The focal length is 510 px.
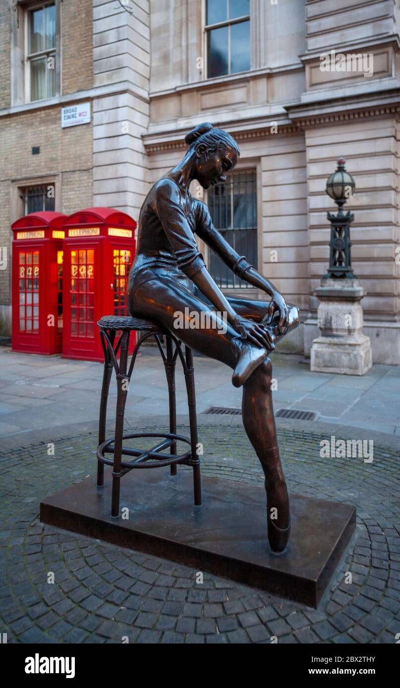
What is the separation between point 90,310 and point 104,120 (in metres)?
5.25

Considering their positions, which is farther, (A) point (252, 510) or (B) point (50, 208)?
(B) point (50, 208)

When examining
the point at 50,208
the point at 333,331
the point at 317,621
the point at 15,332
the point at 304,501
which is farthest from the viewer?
the point at 50,208

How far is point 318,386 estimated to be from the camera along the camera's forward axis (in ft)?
25.8

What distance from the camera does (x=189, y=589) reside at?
2.50 m

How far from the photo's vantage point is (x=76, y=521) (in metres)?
3.07

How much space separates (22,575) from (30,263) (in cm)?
956

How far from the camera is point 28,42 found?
14547 millimetres

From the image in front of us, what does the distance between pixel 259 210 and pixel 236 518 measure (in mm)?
9666

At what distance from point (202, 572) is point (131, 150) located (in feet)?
37.4

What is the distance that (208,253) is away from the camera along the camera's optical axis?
41.0 ft

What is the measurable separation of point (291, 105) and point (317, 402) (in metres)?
6.63

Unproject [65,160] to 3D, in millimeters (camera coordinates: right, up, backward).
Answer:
(-3501, 4799, -13328)

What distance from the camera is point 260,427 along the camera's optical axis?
8.59 feet

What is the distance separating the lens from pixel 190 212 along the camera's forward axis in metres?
3.13

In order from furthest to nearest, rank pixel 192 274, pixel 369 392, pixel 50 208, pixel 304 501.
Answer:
pixel 50 208
pixel 369 392
pixel 304 501
pixel 192 274

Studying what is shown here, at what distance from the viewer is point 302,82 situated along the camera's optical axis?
10984 mm

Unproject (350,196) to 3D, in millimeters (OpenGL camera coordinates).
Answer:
(2898, 2855, -9867)

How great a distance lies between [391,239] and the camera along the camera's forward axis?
9852 mm

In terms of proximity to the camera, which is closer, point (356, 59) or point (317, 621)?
point (317, 621)

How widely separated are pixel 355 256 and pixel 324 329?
1.97 meters

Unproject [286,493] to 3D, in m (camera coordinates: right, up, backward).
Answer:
(0.46, -0.79, -2.69)

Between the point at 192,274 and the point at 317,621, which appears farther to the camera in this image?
the point at 192,274
